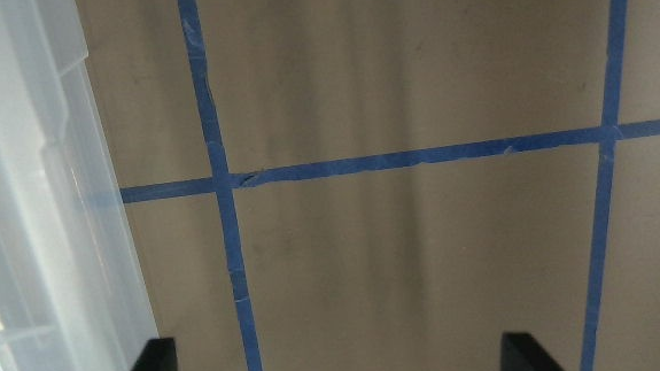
Input: How far is the blue tape grid at (223, 190) displaced sideways from the gripper fingers?
(1) right 56 millimeters
(2) left 56 millimeters
Output: 2
Input: Give the up/down error between the gripper's forward axis and the blue tape grid at (223, 190), measured in the wrist camera view.
Output: Up 18 millimeters
Input: Please estimate how far the blue tape grid at (223, 190) lies ahead of the gripper tips along its pointing axis.
(1) 169 millimeters
(2) 44 millimeters
(3) 86 millimeters
(4) 22 millimeters
Output: 1
